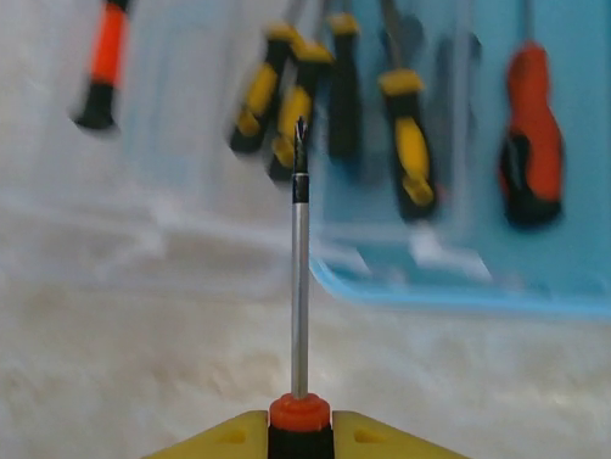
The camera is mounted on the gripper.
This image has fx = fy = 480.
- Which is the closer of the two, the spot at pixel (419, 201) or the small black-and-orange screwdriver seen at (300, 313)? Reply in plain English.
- When the spot at pixel (419, 201) and the small black-and-orange screwdriver seen at (300, 313) are compared by distance to the camera, the closer is the small black-and-orange screwdriver seen at (300, 313).
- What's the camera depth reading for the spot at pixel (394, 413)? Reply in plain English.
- The estimated depth of the spot at pixel (394, 413) from the camera is 24.1 centimeters.
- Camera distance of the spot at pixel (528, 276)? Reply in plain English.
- The spot at pixel (528, 276) is at a depth of 24.6 centimeters.
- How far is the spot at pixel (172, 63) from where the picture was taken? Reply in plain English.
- Measured from the camera, the spot at pixel (172, 63) is 32.0 centimeters away.
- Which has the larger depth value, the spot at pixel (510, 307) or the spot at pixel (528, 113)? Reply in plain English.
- Comparing how far the spot at pixel (510, 307) and the spot at pixel (528, 113) are from the camera, the farther is the spot at pixel (528, 113).
